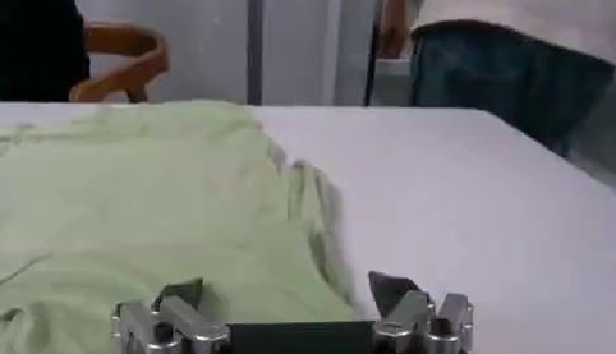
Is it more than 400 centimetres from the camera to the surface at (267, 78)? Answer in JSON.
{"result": false}
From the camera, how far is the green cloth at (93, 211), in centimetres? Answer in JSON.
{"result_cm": 30.9}
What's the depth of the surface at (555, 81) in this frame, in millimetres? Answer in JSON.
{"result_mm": 693}
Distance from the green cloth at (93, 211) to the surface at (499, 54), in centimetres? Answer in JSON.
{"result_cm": 62.6}
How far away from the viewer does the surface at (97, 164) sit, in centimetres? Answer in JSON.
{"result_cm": 38.0}
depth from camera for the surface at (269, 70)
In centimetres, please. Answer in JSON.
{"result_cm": 178.3}
